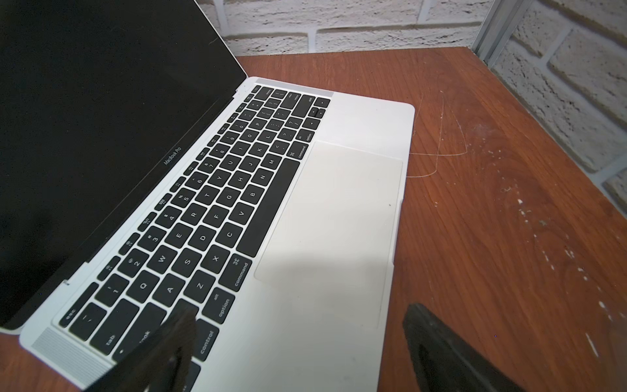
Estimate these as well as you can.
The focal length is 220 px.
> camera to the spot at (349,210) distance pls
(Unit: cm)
19.0 cm.
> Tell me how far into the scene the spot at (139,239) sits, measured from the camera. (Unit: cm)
18.1 cm.
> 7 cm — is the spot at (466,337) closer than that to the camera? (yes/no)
No.
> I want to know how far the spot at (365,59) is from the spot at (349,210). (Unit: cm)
27.8 cm.
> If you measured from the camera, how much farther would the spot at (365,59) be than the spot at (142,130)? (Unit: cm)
15.0 cm.
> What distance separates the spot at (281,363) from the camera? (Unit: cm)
13.5 cm.
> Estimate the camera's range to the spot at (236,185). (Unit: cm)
20.8 cm.
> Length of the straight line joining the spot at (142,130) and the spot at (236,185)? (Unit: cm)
10.0 cm.
